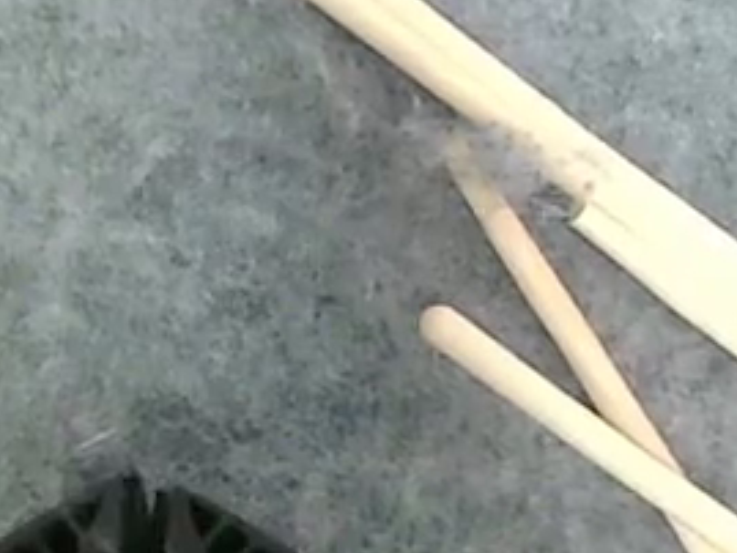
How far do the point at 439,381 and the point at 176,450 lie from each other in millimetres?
42

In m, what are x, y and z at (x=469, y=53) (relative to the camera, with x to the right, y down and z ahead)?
(0.016, -0.035, 0.198)

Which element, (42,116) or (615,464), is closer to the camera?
(42,116)

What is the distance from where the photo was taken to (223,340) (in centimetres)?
17.1

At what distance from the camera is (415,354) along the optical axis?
184 mm

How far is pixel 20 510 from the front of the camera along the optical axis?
153mm

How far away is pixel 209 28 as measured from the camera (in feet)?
0.602

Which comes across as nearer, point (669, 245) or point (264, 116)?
point (264, 116)

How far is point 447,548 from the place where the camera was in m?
0.178

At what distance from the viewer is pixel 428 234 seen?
0.190m

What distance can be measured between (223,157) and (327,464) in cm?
4.7

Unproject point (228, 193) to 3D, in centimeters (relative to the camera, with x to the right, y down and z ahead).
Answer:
(-2.0, -1.2, 17.7)

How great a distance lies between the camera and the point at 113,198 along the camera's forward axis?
17.0cm

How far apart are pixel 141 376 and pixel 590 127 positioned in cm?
8.9

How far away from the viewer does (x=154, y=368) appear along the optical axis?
16.6 centimetres

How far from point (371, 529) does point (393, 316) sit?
0.104 ft

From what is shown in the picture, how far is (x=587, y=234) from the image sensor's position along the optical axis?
0.652 feet

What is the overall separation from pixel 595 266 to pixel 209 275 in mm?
65

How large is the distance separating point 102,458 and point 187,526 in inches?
1.50

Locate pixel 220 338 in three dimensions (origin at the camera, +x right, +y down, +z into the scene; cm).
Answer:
(-2.1, 0.9, 17.1)
